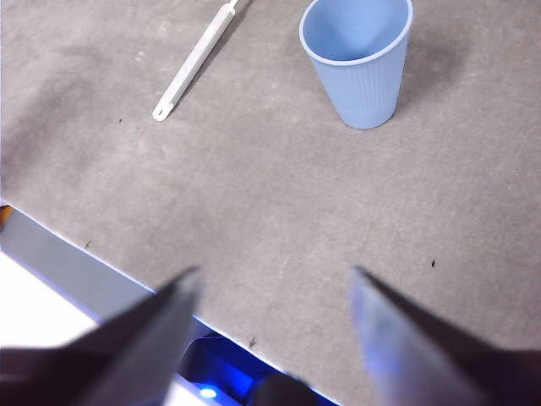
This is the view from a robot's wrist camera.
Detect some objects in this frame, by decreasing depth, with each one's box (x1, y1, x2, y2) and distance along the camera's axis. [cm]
1. white plastic utensil: [152, 0, 238, 121], 45.2 cm
2. blue plastic cup: [299, 0, 413, 129], 34.8 cm

